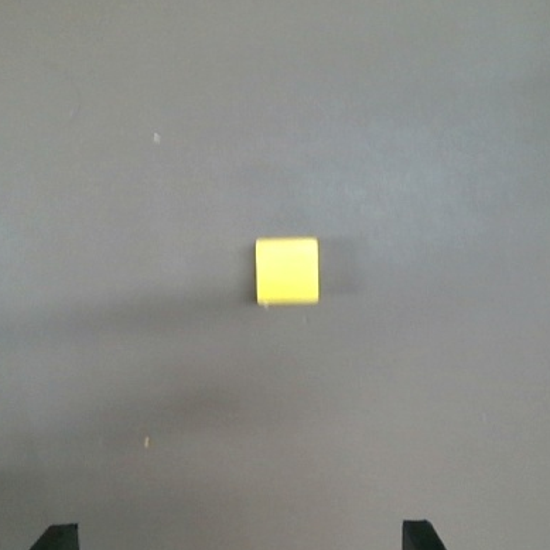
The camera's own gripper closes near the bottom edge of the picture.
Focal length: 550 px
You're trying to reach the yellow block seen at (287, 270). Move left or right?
Right.

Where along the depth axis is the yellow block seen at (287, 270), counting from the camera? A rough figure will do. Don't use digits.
Forty-four centimetres.

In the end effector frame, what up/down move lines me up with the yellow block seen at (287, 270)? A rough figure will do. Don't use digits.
Eight centimetres up.

